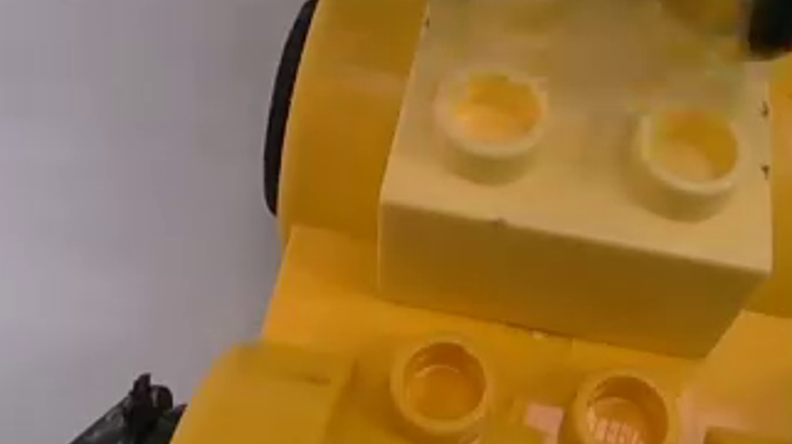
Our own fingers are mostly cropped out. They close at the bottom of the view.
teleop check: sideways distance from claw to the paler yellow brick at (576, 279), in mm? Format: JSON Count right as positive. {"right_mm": 10}
